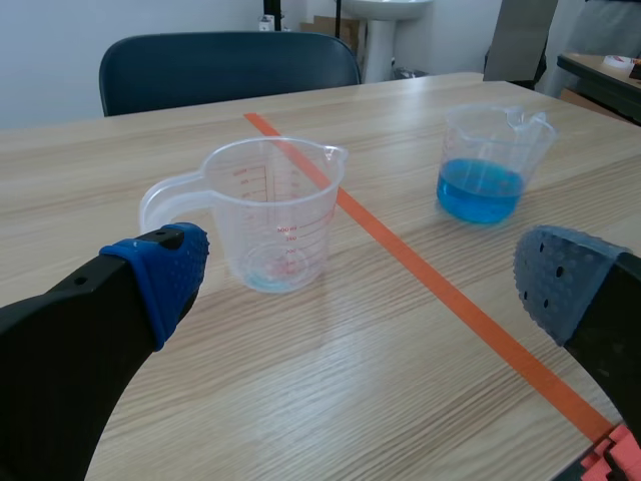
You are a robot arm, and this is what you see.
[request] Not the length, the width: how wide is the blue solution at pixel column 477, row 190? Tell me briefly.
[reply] 7.4 cm, roughly.
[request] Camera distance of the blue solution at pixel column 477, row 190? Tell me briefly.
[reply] 34.8 cm, roughly.
